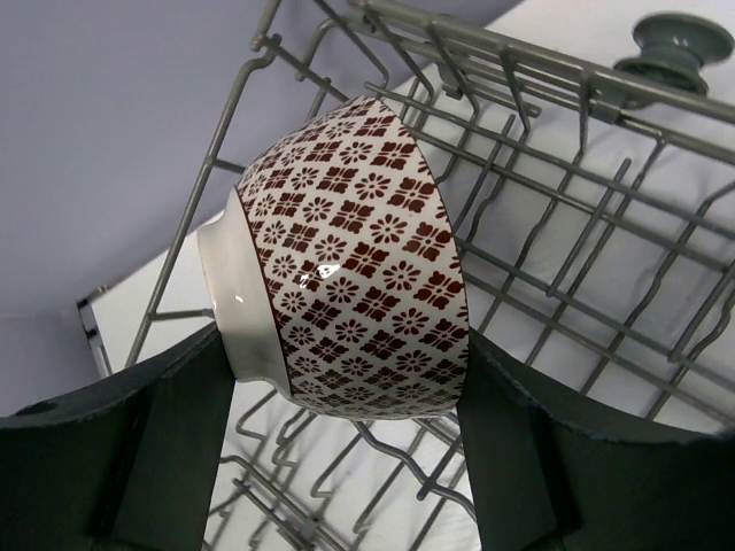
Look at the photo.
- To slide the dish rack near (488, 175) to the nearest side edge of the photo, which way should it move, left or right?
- Right.
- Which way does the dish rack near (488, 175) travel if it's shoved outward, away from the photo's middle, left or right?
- Right.
